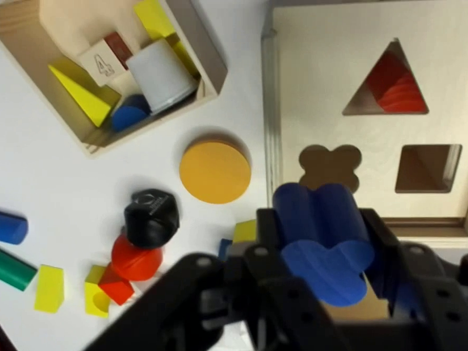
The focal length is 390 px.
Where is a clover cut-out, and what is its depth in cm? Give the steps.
Pixel: (330, 166)
Edges: (299, 165), (355, 169)
Apparent span = √((355 − 299)² + (169 − 165)²) = 56 px
Real span ≈ 3.5 cm
Distance from the camera = focal length × real span / apparent span = 390 × 3.5 / 56 = 24.4 cm
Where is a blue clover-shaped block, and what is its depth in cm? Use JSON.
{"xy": [324, 263], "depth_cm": 14.0}
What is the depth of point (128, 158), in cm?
39.8
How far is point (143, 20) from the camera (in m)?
0.30
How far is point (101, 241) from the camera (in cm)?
46.6
